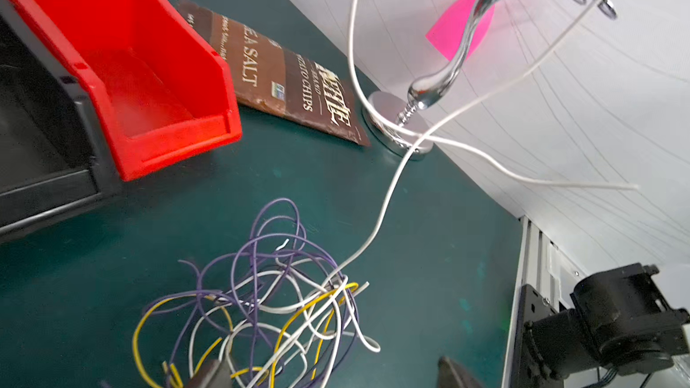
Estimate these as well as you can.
- From the camera's view, to sweep the brown packet @ column 283, row 84 away from the gripper, do you sweep to the right?
- No
- If the camera swivels sideways, in which direction, right or left, is the black bin @ column 13, row 165 lost before it is ever centred?
- Right
- Should a planner that only sees the left half of the picture be able to grasp the black bin @ column 13, row 165?
- Yes
